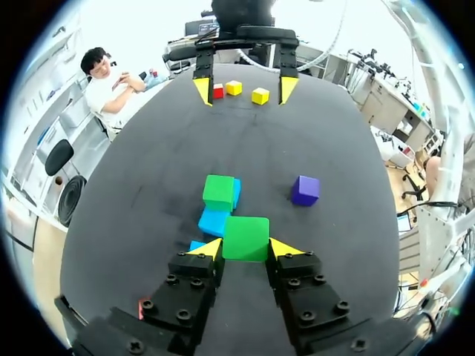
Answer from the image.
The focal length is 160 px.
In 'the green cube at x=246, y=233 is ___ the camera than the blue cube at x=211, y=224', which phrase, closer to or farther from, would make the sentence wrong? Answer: farther from
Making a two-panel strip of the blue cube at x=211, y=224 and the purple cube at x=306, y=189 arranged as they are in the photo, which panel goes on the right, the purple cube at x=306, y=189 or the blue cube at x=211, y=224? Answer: the purple cube
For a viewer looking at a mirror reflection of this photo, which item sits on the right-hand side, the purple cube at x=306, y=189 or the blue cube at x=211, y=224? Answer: the blue cube
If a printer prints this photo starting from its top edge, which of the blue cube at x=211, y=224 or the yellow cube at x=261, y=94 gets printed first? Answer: the yellow cube
